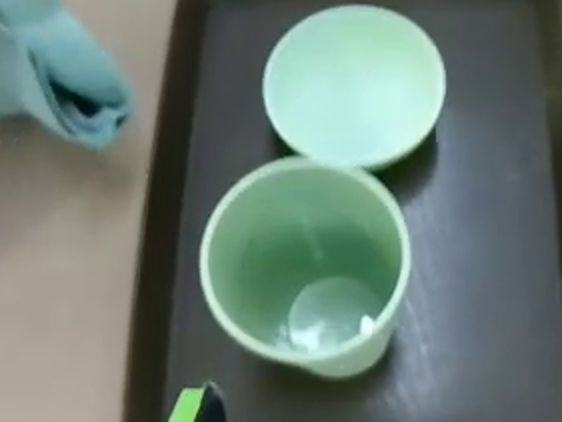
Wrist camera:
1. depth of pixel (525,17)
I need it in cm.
50.4 centimetres.
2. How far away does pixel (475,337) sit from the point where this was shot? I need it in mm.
431 millimetres.
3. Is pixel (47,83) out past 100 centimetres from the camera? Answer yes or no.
No.
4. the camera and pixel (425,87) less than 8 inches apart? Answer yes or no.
No.
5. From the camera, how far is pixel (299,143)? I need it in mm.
457 millimetres.
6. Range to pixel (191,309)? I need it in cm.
46.6 centimetres.
